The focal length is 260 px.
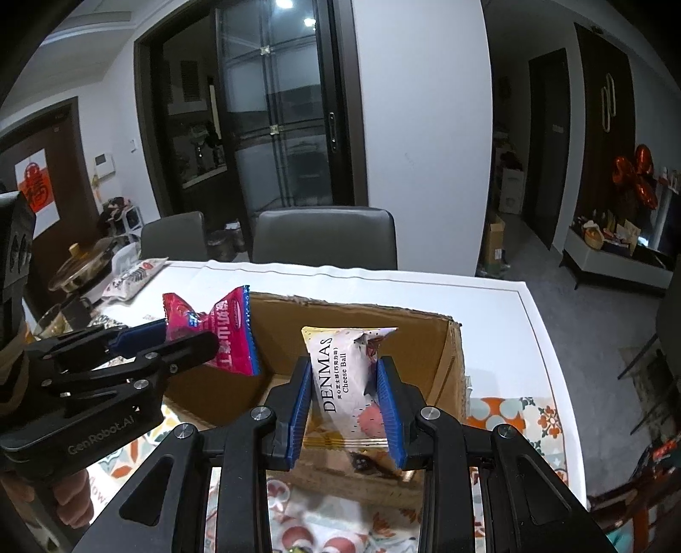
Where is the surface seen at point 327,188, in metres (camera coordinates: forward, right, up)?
(1.362, -0.095, 0.575)

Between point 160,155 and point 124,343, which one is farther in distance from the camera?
point 160,155

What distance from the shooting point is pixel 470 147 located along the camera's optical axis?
3.135 feet

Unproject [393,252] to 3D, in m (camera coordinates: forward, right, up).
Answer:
(0.590, 0.114, 0.095)

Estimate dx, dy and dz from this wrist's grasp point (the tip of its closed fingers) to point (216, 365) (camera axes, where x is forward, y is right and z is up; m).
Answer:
(0.025, -0.085, -0.011)

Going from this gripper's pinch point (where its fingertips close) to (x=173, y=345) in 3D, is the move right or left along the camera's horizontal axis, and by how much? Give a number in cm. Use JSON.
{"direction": "left", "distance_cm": 9.1}

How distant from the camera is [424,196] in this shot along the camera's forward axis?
1157 mm

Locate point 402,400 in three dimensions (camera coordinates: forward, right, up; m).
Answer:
(0.083, 0.020, -0.037)

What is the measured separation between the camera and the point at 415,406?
0.08 metres

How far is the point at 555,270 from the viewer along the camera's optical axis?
68.50 inches

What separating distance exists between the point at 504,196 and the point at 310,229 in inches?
121.89

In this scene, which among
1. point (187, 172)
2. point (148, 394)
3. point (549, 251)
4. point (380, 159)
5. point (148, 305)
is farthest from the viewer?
point (187, 172)

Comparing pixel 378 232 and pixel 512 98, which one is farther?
pixel 512 98

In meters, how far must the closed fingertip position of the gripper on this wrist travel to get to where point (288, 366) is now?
0.22

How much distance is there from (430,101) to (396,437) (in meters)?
1.25

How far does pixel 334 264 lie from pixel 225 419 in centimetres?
43.8

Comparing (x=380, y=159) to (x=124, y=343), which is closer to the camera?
(x=124, y=343)

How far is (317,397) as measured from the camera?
0.11 meters

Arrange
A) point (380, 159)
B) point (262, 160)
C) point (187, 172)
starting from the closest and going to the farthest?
point (380, 159) < point (262, 160) < point (187, 172)

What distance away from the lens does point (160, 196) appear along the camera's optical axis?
149.6 centimetres

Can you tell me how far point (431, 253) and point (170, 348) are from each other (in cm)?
135.6

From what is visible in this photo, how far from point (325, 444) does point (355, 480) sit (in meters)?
0.03

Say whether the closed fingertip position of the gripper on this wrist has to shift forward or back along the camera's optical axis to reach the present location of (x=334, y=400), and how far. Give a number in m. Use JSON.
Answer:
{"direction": "back", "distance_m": 0.023}

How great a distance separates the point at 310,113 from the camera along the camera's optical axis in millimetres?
1111

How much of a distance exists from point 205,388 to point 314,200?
1355mm

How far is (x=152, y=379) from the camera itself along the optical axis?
8.6 centimetres

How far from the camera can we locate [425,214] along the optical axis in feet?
3.98
